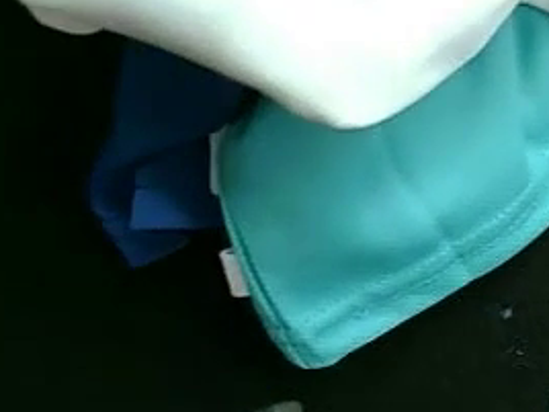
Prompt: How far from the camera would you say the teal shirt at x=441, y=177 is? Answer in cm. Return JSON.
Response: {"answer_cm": 21.9}

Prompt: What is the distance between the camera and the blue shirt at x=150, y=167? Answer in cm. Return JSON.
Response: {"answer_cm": 24.9}

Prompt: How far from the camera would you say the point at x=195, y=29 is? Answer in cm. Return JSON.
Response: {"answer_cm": 17.1}

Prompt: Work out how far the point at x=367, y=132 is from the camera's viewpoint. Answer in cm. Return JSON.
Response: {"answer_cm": 21.6}

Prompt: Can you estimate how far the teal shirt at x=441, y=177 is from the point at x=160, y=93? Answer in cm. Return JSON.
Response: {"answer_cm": 7.3}

